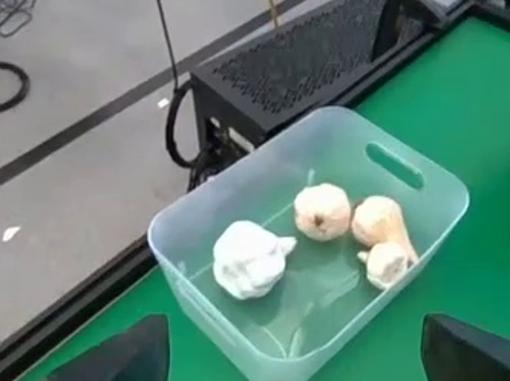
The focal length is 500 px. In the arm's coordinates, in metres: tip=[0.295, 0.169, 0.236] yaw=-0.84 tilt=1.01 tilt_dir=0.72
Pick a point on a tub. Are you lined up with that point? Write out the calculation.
Tub: at (310, 270)
Where the gripper would land, going straight down: below the picture
Error right in the picture ≈ 0.041 m
Error up in the picture ≈ 0.191 m
Picture right, in the arm's axes = (cos(yaw), sin(yaw)) = (cos(-0.84), sin(-0.84)) = (0.667, -0.745)
Picture up, in the arm's axes = (-sin(yaw), cos(yaw)) = (0.745, 0.667)
Move = error right × picture right + error up × picture up = 0.041 × (0.667, -0.745) + 0.191 × (0.745, 0.667) = (0.170, 0.097) m
Target = tip + move = (0.295, 0.169) + (0.170, 0.097) = (0.465, 0.266) m
Distance to move = √(0.170² + 0.097²) = 0.196 m
Lined up (within 0.02 m)? 0.196 ≥ 0.02, so no
